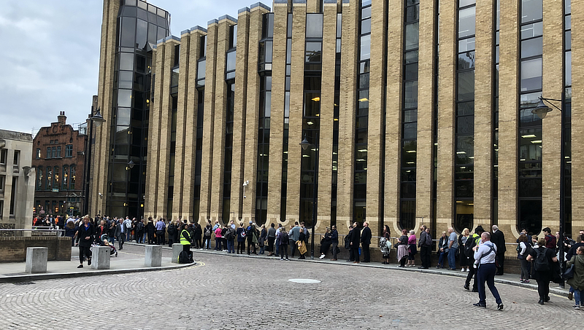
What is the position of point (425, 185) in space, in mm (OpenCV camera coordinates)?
(6651, 1020, 26625)

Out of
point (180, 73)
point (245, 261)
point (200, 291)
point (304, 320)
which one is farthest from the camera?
point (180, 73)

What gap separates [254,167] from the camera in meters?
34.4

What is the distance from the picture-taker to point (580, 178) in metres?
21.7

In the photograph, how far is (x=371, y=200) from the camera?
93.5 ft

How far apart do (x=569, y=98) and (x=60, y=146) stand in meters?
56.6

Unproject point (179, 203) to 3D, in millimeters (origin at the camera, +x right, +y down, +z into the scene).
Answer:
(-8155, 2816, 38812)

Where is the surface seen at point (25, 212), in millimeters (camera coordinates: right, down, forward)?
(-14805, 2633, 29594)

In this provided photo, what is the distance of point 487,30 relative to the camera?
25.4 metres

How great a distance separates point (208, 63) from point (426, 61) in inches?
668

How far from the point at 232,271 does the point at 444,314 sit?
9.27m

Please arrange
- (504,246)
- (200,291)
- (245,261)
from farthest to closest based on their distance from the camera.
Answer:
(245,261) > (504,246) > (200,291)

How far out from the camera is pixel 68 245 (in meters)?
20.9

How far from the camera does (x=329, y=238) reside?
2606 centimetres

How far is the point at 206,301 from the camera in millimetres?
11531

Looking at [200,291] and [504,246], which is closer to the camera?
[200,291]

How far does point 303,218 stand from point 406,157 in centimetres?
766

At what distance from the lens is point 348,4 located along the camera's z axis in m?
31.9

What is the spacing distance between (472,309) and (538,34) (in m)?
16.9

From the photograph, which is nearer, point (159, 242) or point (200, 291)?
point (200, 291)

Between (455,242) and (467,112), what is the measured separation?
760cm

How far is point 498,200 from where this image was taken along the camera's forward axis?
23.9 meters
